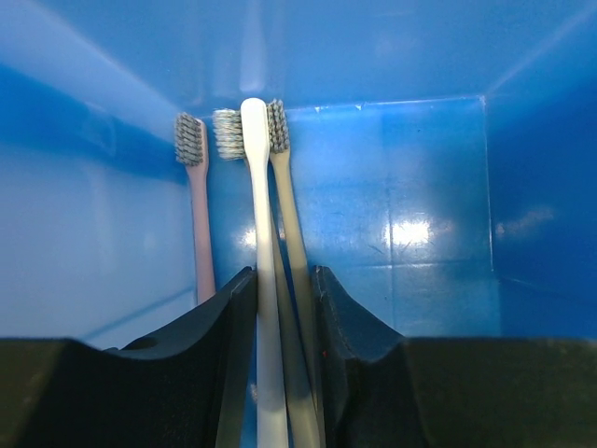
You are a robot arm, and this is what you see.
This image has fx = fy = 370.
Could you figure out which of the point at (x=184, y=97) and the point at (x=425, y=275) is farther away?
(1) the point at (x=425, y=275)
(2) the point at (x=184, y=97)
1
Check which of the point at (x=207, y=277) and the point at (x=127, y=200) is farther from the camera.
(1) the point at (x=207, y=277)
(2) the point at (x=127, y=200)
1
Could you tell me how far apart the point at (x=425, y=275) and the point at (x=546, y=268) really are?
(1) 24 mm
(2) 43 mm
2
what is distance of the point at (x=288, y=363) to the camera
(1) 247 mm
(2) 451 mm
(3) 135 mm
3
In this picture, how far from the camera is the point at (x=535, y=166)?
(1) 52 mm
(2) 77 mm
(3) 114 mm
3
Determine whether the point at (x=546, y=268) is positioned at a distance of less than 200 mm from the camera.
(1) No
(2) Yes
2
